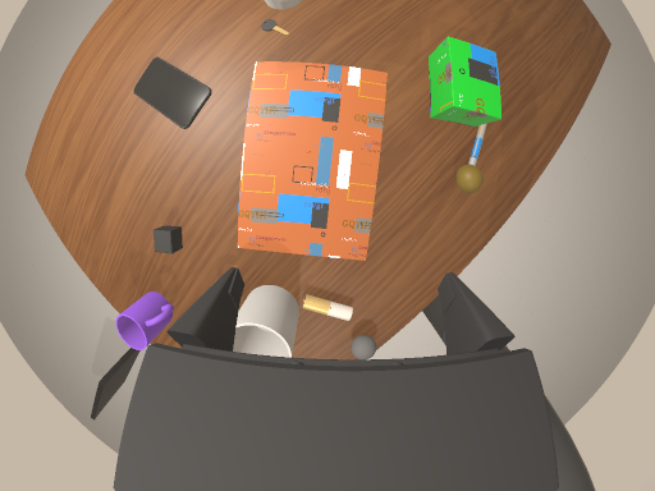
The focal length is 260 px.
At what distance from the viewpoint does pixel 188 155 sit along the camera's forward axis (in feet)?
1.01

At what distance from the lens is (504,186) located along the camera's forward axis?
12.77 inches

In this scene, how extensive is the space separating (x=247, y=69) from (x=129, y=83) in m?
0.22

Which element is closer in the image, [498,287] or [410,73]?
[410,73]

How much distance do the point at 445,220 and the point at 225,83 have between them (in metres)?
0.37

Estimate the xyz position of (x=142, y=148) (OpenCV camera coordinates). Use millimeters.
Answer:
(-285, -149, 303)

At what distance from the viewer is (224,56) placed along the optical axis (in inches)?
10.73

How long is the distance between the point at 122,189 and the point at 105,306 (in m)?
1.49

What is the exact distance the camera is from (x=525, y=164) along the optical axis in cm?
31.4

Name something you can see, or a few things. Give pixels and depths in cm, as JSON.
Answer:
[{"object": "box", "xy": [465, 83], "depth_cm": 22.6}, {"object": "block", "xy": [168, 239], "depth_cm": 30.7}, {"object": "mug", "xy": [270, 315], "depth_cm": 28.5}, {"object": "ball", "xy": [470, 178], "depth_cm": 28.6}, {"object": "pen", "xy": [477, 145], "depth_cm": 30.0}, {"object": "book", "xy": [311, 159], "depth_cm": 29.6}]

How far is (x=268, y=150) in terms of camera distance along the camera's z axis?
0.959ft

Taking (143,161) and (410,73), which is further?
(143,161)

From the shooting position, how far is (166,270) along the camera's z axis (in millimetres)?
354

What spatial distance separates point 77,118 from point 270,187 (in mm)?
445

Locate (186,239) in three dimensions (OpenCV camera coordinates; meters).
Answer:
(-0.211, -0.009, 0.341)

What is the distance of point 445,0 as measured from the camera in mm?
243

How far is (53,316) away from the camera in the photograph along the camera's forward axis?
1.23 metres

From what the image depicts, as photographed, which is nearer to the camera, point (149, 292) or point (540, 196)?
point (149, 292)
